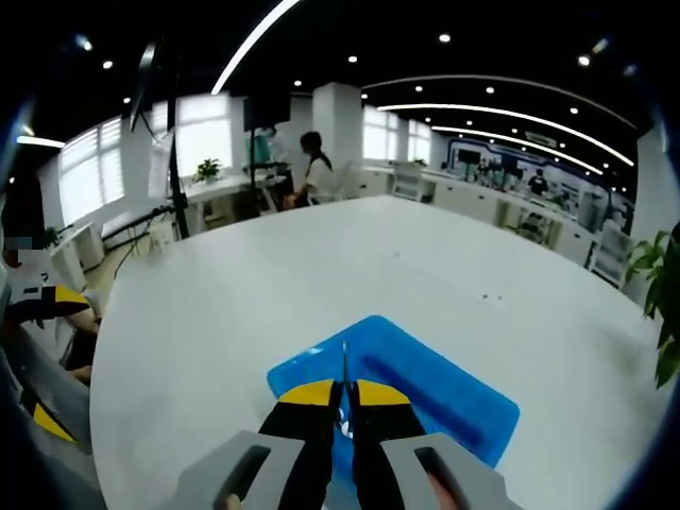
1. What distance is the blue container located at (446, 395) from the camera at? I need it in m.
0.16
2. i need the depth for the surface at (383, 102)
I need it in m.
4.35
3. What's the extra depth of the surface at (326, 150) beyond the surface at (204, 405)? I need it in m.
3.70
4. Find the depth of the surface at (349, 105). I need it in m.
3.46
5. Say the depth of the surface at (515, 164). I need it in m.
3.62
